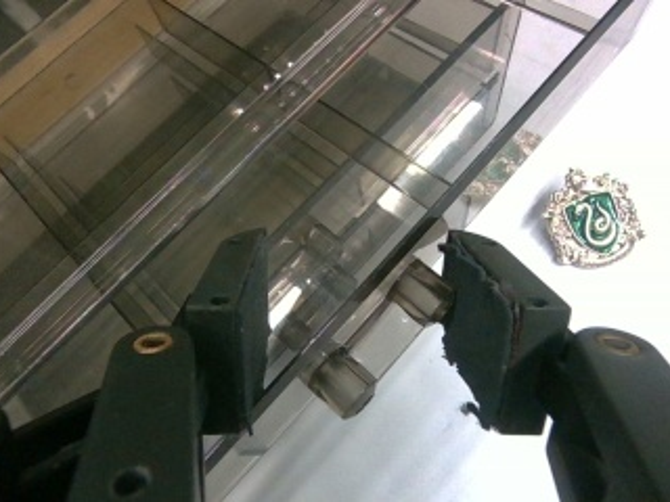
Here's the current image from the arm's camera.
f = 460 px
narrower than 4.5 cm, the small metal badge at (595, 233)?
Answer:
yes
